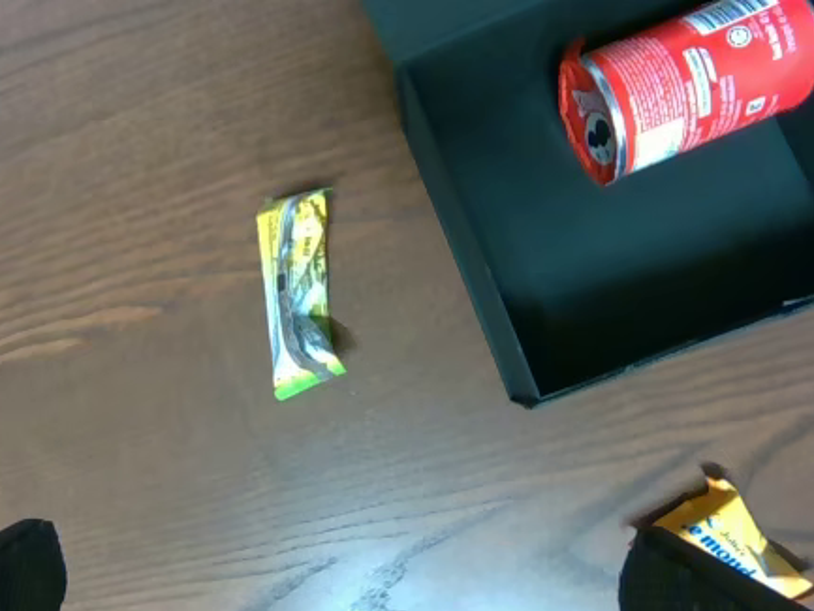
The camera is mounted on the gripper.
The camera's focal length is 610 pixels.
In which lateral direction, left or right, does the box at <619, 271> sit relative to the gripper?
Answer:
right
What's the approach-axis offset to the box at <619, 271> from the fingertips?
Answer:
26.2 cm
Could you work out how far sideways the hand has to go to line up with the yellow snack packet at <711, 519>?
Answer:
right 19.6 cm
